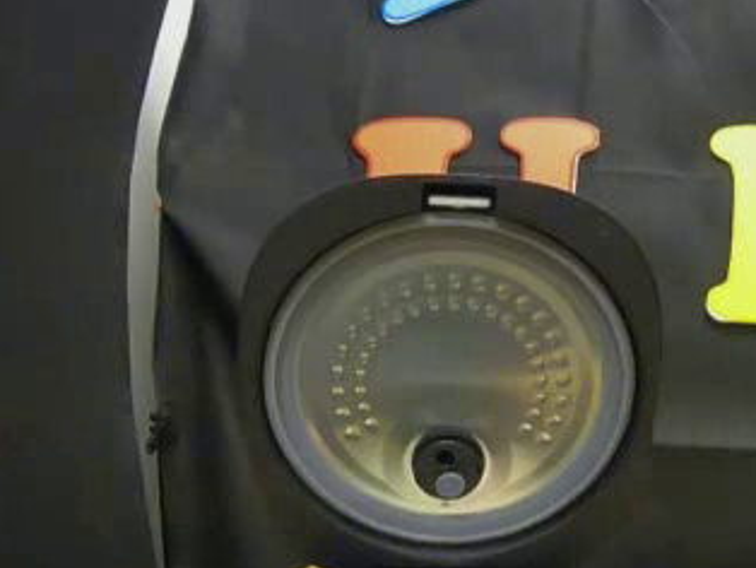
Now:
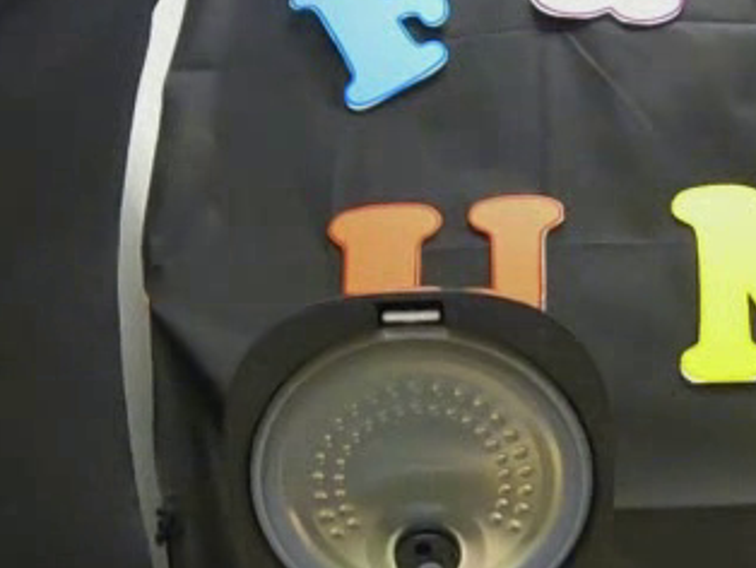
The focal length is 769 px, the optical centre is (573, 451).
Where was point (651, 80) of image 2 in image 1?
[700, 18]
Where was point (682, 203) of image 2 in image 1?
[721, 140]
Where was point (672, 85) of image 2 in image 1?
[721, 24]
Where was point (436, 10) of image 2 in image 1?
out of view
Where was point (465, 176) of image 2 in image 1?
[501, 96]
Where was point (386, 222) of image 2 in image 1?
[414, 135]
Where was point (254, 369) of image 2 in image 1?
[276, 251]
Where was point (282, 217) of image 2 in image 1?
[307, 125]
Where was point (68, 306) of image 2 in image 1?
[76, 207]
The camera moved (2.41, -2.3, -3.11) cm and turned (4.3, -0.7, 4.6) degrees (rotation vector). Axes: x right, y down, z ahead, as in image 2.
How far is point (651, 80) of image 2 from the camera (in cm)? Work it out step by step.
Same point in image 1: (700, 18)
Lens distortion: too large to triangulate
Estimated depth ≈ 88.4 cm
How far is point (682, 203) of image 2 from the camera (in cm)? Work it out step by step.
Same point in image 1: (721, 140)
Lens distortion: too large to triangulate
Estimated depth ≈ 88.6 cm
